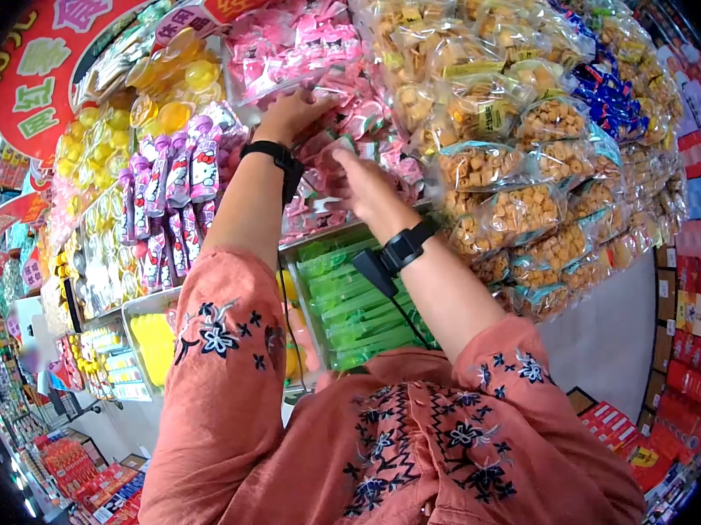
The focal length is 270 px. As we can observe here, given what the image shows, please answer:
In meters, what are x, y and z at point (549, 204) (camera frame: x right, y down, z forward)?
(0.235, -0.068, 0.250)

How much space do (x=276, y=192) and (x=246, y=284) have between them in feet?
0.446

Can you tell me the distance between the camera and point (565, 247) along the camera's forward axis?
0.314 metres

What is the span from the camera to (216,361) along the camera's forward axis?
17.3cm

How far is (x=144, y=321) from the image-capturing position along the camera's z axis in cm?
57.2

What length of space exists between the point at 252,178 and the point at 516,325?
0.348 metres

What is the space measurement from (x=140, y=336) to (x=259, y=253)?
62.9 centimetres

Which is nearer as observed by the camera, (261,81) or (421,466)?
(421,466)

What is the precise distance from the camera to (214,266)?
22.8 cm

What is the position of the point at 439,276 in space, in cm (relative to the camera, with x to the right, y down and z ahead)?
(10.1, 1.6, 29.5)

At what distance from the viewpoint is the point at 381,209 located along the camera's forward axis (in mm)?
324

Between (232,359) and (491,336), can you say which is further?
(491,336)

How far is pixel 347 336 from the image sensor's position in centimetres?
53.2

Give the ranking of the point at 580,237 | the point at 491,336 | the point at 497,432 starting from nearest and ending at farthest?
1. the point at 497,432
2. the point at 491,336
3. the point at 580,237

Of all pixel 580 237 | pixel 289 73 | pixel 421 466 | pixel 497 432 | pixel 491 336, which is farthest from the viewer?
pixel 289 73

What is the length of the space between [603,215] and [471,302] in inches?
12.75

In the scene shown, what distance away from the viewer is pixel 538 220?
25.3cm

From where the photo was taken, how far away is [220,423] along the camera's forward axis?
145mm

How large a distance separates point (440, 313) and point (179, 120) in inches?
25.68

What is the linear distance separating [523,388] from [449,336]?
0.116 metres

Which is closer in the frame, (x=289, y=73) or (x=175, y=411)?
(x=175, y=411)

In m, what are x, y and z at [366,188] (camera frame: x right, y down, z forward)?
(0.020, -0.093, 0.332)

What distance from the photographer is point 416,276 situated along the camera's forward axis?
0.317 m
